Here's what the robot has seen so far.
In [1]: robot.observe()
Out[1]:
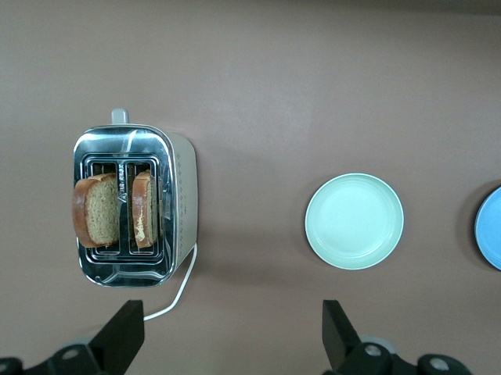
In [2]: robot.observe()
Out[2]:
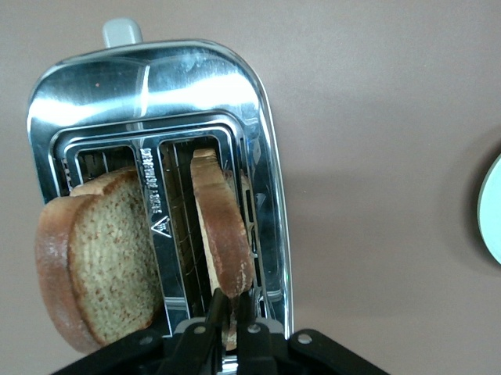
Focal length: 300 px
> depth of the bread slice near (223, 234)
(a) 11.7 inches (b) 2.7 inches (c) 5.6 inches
(c) 5.6 inches
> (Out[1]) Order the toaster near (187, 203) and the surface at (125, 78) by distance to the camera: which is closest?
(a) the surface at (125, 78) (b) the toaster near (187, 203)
(b) the toaster near (187, 203)
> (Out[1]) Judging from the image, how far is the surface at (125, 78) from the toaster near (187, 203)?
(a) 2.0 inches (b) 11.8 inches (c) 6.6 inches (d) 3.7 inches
(b) 11.8 inches
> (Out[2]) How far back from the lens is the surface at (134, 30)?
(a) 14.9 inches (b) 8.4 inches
(b) 8.4 inches
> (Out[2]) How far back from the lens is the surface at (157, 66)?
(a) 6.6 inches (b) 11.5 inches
(a) 6.6 inches
